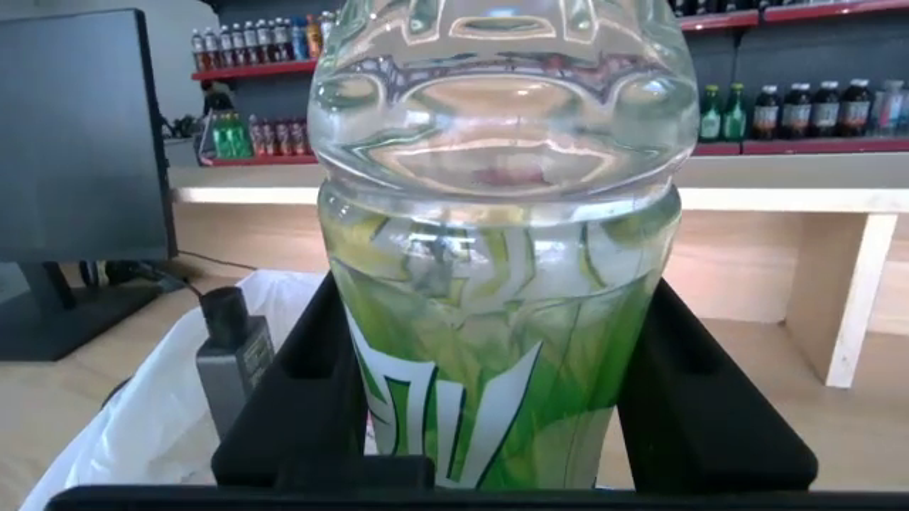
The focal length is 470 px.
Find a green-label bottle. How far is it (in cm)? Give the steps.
Location: (733, 118)
Edge pixels: (734, 84), (734, 141)
Apparent size = 141 - 84 = 57 px
Real size ≈ 19.1 cm
Distance = focal length × real size / apparent size = 470 × 19.1 / 57 = 157.5 cm
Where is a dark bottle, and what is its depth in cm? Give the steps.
Location: (857, 97)
Edge pixels: (850, 135), (859, 79)
Apparent size = √((859 - 850)² + (135 - 79)²) = 57 px
Real size ≈ 17.4 cm
Distance = focal length × real size / apparent size = 470 × 17.4 / 57 = 143.5 cm
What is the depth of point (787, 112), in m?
1.49
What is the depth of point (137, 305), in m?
0.64
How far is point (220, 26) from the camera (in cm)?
203.2
